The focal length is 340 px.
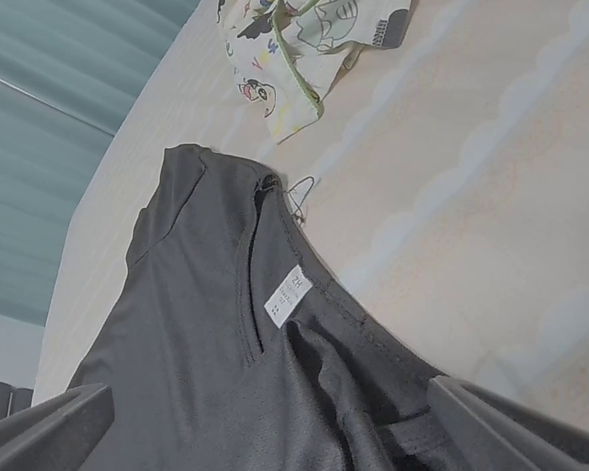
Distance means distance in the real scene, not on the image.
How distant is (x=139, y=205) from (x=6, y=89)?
134.3 cm

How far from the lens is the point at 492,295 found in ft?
0.393

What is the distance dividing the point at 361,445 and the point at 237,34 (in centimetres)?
29.7

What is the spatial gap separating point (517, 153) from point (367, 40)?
129 mm

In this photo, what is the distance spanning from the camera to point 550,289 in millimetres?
105

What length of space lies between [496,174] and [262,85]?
0.195 m

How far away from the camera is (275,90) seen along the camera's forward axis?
252 mm

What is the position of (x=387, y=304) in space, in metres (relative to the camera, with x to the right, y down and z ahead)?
(0.042, 0.031, 0.151)

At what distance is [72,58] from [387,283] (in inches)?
63.80

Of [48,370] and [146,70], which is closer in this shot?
[48,370]

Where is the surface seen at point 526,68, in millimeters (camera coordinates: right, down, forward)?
(109, -75, 134)

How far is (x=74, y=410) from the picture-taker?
69mm

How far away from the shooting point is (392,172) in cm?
17.4

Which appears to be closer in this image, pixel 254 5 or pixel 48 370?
pixel 254 5

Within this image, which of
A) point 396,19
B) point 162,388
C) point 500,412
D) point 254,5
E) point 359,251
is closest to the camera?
point 500,412

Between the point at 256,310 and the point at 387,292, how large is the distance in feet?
0.280

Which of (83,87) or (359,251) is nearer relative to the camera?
(359,251)

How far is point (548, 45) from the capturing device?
128mm

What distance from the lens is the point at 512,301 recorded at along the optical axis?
114 mm

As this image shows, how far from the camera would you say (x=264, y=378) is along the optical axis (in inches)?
6.57

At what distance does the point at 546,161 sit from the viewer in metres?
0.118

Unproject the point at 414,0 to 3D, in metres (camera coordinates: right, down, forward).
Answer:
(0.086, -0.159, 0.204)

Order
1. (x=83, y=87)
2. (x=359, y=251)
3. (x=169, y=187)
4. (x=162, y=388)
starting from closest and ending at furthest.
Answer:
1. (x=359, y=251)
2. (x=162, y=388)
3. (x=169, y=187)
4. (x=83, y=87)
